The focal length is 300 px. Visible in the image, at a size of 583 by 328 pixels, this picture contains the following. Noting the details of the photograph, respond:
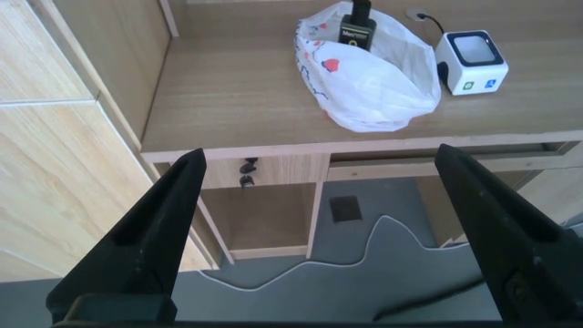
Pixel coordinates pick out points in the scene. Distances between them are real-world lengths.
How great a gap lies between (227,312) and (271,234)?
0.911 ft

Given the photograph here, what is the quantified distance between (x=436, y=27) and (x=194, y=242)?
0.779 metres

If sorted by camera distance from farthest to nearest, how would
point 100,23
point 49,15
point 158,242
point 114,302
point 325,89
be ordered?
point 325,89
point 100,23
point 49,15
point 158,242
point 114,302

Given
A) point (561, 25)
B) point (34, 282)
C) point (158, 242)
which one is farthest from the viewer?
point (34, 282)

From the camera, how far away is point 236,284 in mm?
990

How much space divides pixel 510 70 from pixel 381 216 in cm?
65.4

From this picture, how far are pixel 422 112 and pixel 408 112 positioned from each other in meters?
0.027

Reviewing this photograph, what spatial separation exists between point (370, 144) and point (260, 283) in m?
0.692

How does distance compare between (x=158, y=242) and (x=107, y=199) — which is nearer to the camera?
(x=158, y=242)

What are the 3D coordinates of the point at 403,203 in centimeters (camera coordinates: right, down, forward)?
(43.4, 12.5, 115.5)

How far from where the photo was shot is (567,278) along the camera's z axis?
2.69 inches

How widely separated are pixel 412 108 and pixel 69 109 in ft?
1.583

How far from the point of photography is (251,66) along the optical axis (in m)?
0.583

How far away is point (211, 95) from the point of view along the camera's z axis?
1.769ft

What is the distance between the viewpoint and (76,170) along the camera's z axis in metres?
0.493

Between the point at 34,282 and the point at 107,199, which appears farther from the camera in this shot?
the point at 34,282

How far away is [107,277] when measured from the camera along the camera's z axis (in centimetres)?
7.2

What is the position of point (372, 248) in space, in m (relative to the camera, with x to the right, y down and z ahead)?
(0.289, 0.273, 1.062)

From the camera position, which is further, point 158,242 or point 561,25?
point 561,25

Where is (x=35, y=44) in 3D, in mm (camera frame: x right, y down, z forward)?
(-274, -137, 319)

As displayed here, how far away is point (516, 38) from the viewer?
0.668m

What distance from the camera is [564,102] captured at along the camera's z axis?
0.559m

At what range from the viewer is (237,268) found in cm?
102.0
